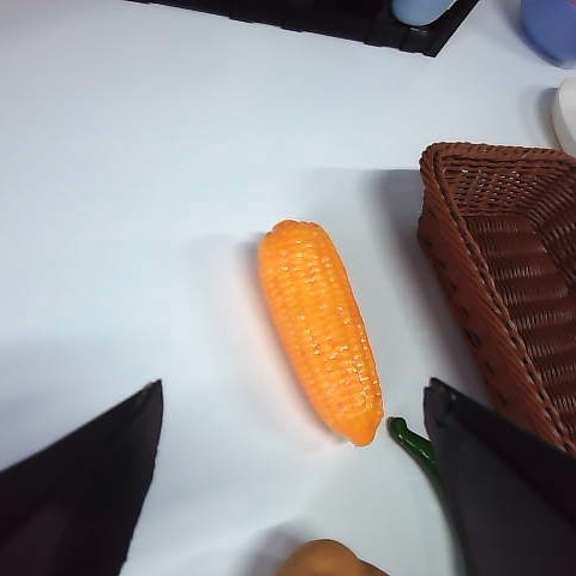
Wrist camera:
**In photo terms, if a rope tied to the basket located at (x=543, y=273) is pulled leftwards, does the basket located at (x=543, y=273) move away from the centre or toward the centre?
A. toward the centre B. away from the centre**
A.

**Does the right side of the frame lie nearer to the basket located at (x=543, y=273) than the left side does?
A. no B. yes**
B.

